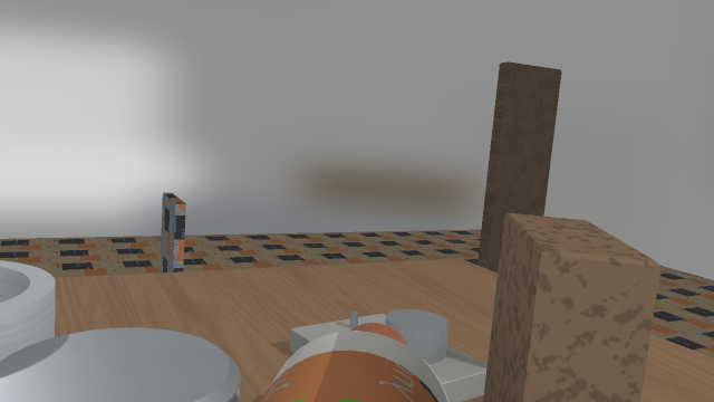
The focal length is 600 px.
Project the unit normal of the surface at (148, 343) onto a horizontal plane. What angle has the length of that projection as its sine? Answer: ~0°
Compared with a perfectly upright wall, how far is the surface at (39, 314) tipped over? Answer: ~0°
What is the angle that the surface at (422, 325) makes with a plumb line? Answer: ~89°
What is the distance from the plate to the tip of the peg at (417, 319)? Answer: ~1.7 cm
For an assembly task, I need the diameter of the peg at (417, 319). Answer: ~3.2 cm
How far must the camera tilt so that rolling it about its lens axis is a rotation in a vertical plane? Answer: ~8°
